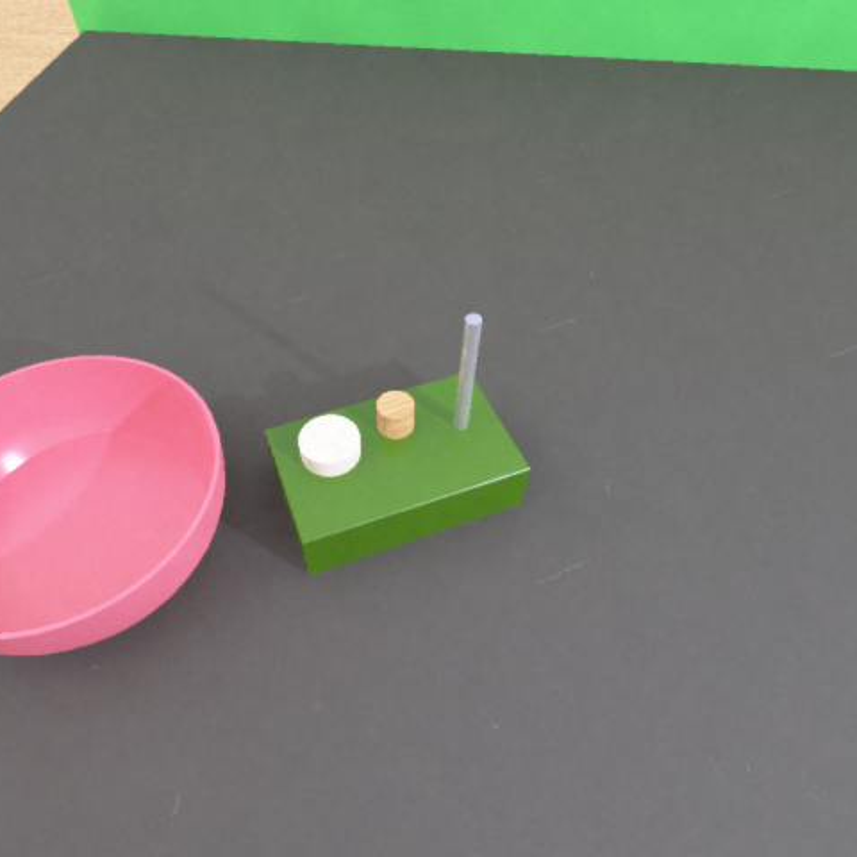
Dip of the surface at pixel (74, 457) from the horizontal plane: 0°
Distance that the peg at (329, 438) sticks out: 1.0 cm
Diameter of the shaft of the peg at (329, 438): 2.7 cm
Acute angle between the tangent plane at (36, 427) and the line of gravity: 27°
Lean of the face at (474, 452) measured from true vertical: 90°
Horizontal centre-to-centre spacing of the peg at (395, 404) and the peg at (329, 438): 3.3 cm
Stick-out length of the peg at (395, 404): 1.4 cm
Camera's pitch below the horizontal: 51°
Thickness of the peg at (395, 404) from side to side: 1.7 cm
